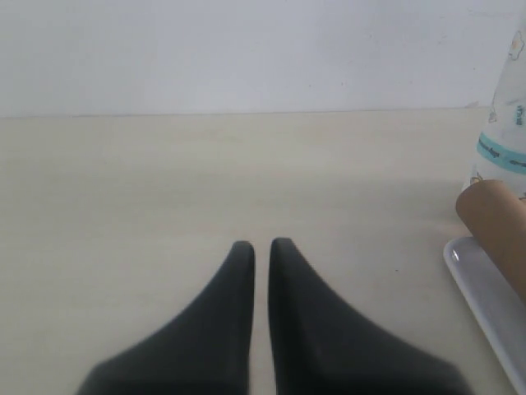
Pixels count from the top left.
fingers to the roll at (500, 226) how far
11.3 in
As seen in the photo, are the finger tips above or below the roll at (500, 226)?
below
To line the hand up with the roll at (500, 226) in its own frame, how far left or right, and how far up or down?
7.5 in to the right, 3.2 in down
